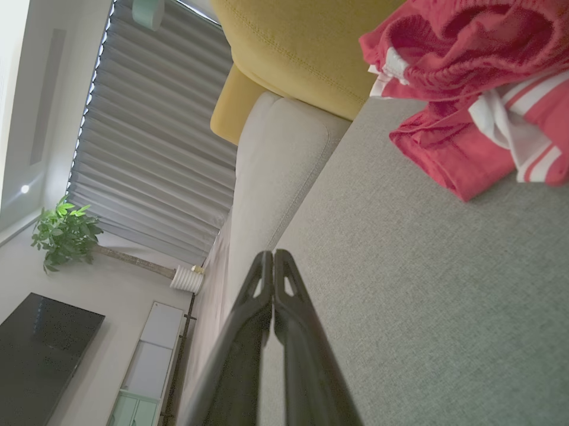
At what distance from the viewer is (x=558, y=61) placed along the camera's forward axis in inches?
5.35

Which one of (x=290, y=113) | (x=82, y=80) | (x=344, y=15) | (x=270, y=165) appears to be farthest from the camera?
(x=82, y=80)

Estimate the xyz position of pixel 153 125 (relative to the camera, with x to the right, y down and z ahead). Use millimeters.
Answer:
(-1619, -1088, 3621)

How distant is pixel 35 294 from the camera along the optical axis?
2570 millimetres

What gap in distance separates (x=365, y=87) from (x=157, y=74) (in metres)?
3.601

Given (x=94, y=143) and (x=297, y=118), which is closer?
(x=297, y=118)

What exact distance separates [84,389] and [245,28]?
9.570 feet

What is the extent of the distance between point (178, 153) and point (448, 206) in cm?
395.5

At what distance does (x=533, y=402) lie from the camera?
0.394 feet

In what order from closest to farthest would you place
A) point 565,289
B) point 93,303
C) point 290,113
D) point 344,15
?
point 565,289, point 344,15, point 290,113, point 93,303

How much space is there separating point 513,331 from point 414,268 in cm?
7.0

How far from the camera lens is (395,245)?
0.739 feet

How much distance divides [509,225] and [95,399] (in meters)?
3.019

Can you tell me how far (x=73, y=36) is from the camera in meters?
3.148

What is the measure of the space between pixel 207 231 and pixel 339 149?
4027mm

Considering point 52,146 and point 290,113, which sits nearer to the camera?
point 290,113

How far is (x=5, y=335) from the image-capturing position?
2.152m

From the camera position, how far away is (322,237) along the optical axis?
33.2 centimetres

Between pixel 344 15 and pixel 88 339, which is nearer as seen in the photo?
pixel 344 15

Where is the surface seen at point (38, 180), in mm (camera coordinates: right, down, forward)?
(-3111, -417, 3529)

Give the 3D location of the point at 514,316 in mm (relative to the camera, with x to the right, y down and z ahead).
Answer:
(112, 50, 140)

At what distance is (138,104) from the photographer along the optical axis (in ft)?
11.543

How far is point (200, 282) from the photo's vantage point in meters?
3.680
